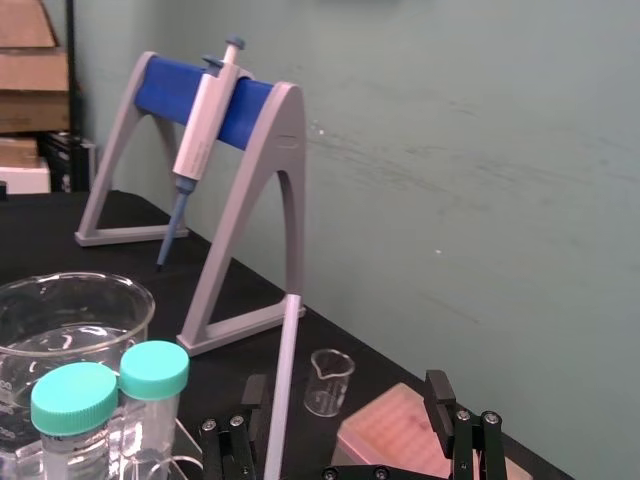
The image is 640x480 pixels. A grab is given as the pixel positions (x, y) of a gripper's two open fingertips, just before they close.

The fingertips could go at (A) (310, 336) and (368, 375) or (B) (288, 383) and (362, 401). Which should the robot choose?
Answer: B

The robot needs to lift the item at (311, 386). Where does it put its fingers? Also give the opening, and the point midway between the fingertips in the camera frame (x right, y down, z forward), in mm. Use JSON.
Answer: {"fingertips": [[294, 377], [357, 396]], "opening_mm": 61, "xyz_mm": [2, 132, 369]}

